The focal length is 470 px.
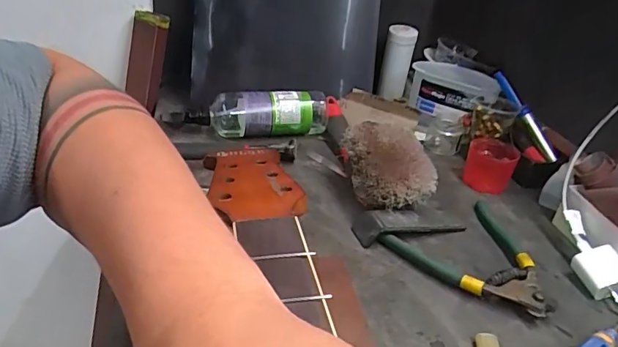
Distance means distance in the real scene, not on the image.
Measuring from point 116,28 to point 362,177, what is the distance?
2.002 ft

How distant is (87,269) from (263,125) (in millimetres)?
546

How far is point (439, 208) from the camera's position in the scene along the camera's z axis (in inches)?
23.52

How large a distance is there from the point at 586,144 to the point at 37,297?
1.08 meters

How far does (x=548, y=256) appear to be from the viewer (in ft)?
1.77

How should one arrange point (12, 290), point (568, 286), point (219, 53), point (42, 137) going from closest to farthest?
1. point (42, 137)
2. point (568, 286)
3. point (219, 53)
4. point (12, 290)

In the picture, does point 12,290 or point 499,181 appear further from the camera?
point 12,290

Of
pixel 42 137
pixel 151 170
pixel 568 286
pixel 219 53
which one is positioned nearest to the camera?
pixel 151 170

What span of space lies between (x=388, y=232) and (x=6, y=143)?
371mm

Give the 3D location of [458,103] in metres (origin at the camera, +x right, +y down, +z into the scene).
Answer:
(0.233, -0.109, 0.735)

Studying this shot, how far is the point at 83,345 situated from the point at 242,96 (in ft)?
2.58

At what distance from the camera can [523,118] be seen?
680 millimetres

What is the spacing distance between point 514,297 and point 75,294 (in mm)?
918

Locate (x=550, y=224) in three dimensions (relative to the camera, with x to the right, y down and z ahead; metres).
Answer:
(0.303, 0.064, 0.592)

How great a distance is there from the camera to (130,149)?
0.27 meters

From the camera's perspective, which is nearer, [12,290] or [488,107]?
[488,107]

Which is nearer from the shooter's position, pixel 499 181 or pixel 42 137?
pixel 42 137

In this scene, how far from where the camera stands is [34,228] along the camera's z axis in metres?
0.91

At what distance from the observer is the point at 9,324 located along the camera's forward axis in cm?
107.5

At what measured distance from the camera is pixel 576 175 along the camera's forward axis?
0.57 metres

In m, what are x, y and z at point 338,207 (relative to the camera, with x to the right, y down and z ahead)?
(0.036, 0.042, 0.578)

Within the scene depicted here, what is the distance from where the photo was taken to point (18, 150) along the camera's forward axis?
11.04 inches

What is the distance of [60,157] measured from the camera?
287 mm
